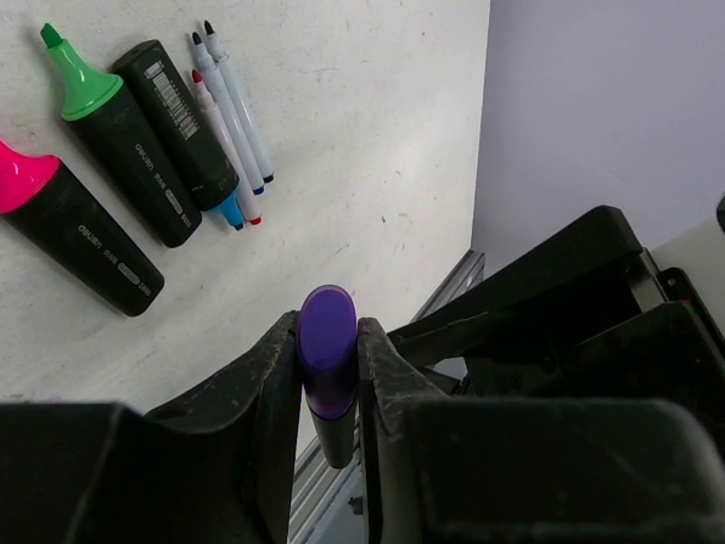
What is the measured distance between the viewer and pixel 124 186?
190 millimetres

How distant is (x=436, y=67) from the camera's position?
46.1cm

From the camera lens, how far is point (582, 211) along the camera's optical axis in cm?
66.1

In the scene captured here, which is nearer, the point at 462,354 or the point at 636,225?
the point at 462,354

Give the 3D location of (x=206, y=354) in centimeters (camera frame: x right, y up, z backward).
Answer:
(-8.9, -4.7, -26.9)

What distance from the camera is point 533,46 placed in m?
0.588

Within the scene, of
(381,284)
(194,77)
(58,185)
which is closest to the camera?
(58,185)

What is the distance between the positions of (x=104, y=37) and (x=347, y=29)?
18.1cm

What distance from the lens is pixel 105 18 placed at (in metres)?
0.177

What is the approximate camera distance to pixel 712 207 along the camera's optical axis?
586 millimetres

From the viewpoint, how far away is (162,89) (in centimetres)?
19.1

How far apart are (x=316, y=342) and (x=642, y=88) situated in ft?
1.968

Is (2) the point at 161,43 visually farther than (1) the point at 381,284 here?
No

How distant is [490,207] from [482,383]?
0.537 metres

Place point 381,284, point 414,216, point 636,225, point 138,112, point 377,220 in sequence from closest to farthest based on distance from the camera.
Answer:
1. point 138,112
2. point 377,220
3. point 381,284
4. point 414,216
5. point 636,225

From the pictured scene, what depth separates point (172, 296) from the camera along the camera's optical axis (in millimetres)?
237

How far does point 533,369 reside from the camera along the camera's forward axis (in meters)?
0.201

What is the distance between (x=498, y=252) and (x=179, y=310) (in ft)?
1.960

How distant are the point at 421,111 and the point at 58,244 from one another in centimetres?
35.8

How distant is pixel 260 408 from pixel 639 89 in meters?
0.634

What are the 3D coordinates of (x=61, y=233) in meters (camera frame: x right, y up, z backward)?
(-0.108, 0.014, -0.166)

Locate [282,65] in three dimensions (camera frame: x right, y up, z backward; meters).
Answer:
(-0.045, 0.118, -0.271)
